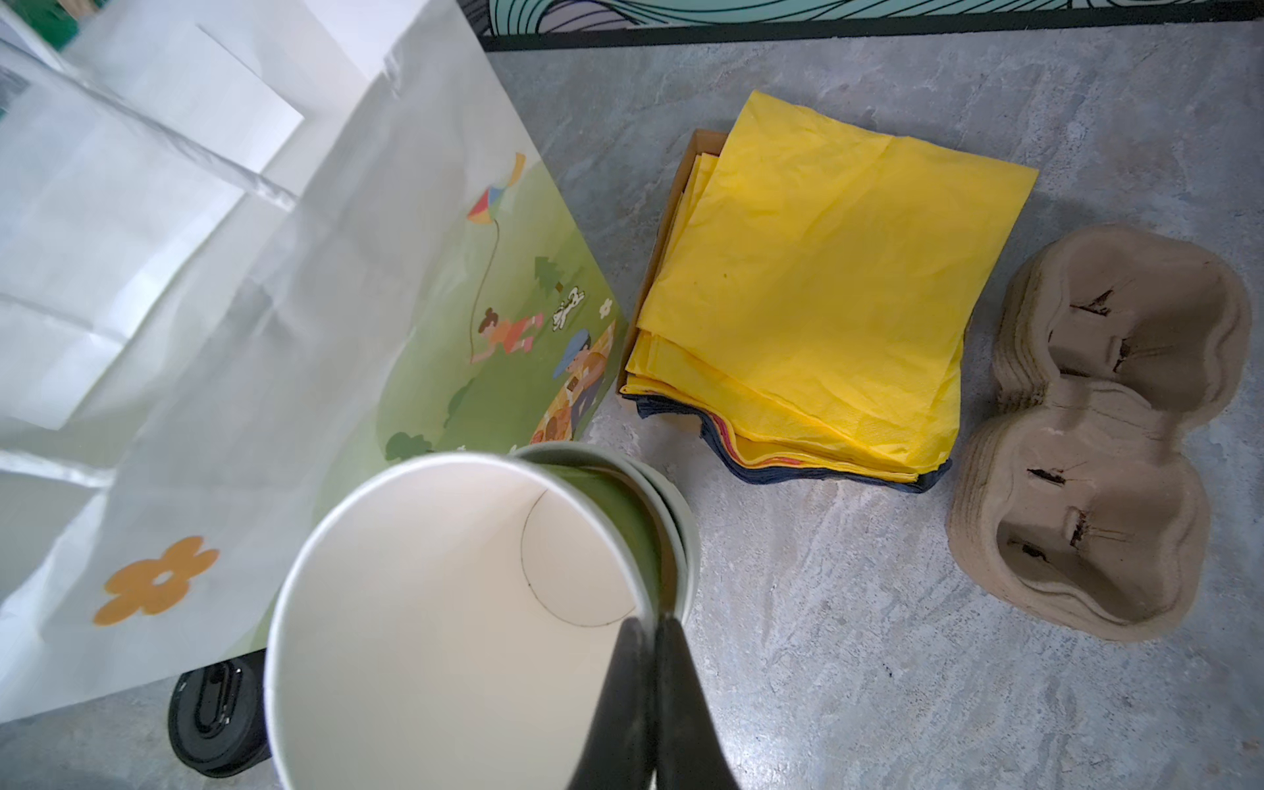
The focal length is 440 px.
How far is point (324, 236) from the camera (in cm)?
11.6
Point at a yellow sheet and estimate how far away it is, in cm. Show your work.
Position in the image: (844, 232)
Edge pixels: (777, 443), (872, 132)
Size in the image = sqrt((872 - 777)**2 + (443 - 132)**2) = 325 px
Physical size ~ 22.2 cm
Distance from the camera = focal length * physical size / size in the image = 440 * 22.2 / 325 = 30.1 cm
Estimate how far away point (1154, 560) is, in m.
0.237
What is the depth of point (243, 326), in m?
0.109
